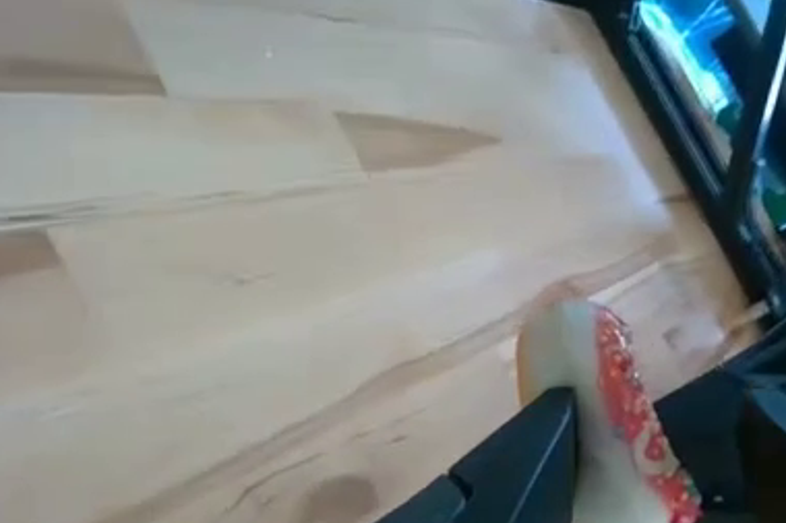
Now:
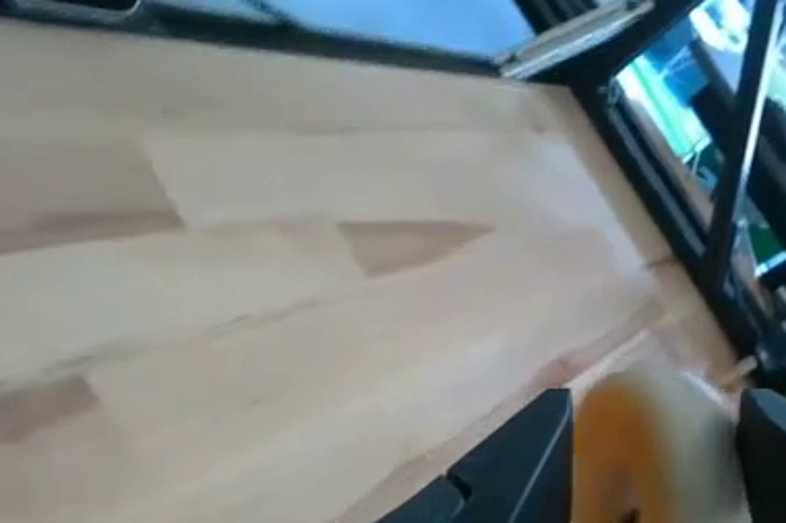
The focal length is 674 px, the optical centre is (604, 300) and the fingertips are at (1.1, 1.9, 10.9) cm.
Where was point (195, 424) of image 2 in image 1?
[166, 300]
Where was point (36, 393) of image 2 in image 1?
out of view
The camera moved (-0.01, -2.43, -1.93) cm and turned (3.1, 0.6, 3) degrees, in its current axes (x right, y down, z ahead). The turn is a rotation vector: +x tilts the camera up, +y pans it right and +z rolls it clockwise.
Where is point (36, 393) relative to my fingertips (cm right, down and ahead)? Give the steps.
Match in image 1: out of view, so can't triangulate
Depth by eye ≈ 19.5 cm
Right of the camera ≈ -16.7 cm
Down from the camera ≈ 2.7 cm
Offset = (right, down, depth) - fingertips = (-16.7, 2.7, 19.5) - (1.1, 1.9, 10.9) = (-17.8, 0.8, 8.6) cm
Is that point where the fingertips would close? no
